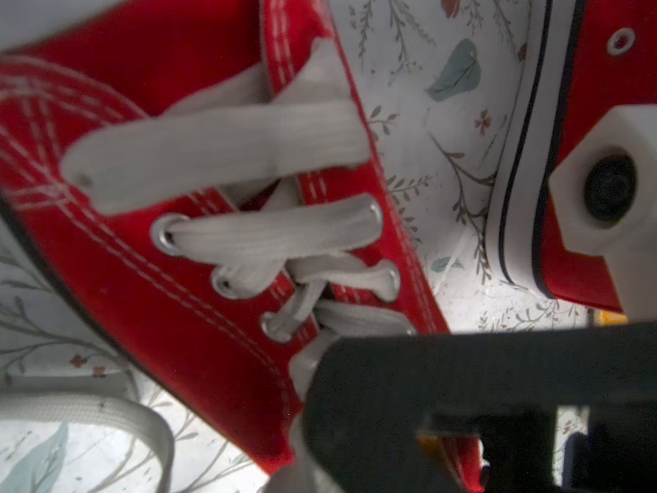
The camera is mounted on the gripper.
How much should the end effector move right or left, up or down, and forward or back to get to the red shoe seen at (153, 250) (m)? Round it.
left: 0.04 m; up: 0.06 m; forward: 0.01 m
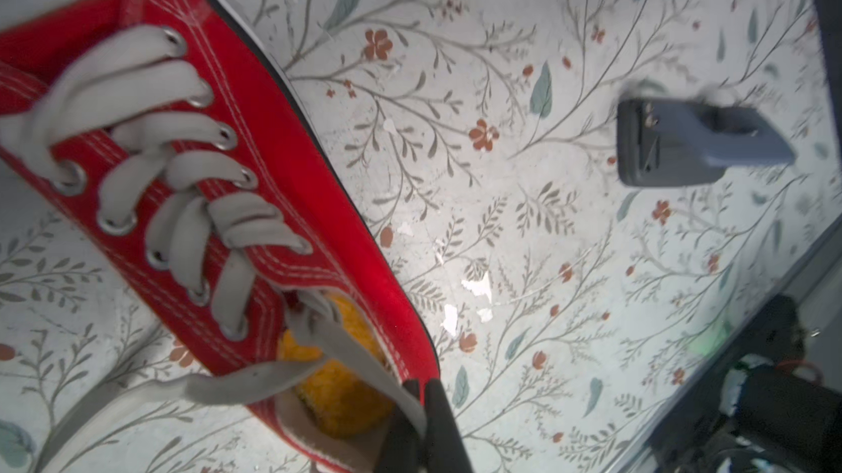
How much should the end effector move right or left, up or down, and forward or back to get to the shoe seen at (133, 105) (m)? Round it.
left: 0.08 m; up: 0.07 m; forward: 0.04 m
